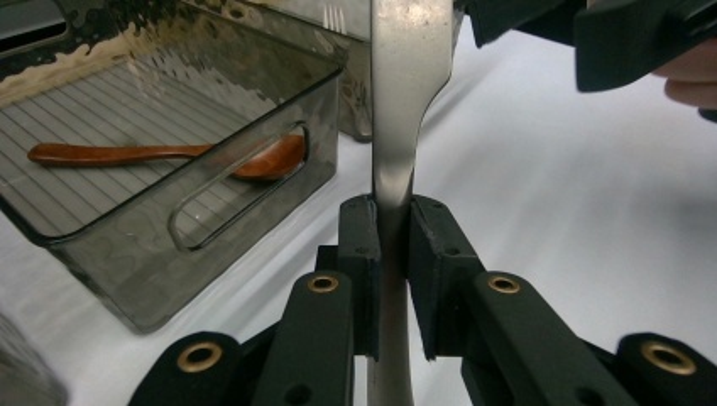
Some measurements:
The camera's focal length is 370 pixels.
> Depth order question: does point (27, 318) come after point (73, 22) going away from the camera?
no
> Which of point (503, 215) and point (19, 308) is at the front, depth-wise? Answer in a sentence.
In the comparison between point (503, 215) and point (19, 308), the closer to the camera is point (19, 308).
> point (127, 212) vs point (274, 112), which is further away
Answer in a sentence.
In this photo, of point (127, 212) and point (274, 112), the more distant one is point (274, 112).
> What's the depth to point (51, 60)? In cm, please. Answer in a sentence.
The estimated depth of point (51, 60) from the camera is 29.6 cm.
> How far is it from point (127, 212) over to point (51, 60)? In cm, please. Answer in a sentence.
The distance separating point (127, 212) and point (51, 60) is roughly 26.8 cm.
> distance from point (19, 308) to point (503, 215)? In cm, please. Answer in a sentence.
Between point (19, 308) and point (503, 215), the distance is 26.9 cm.
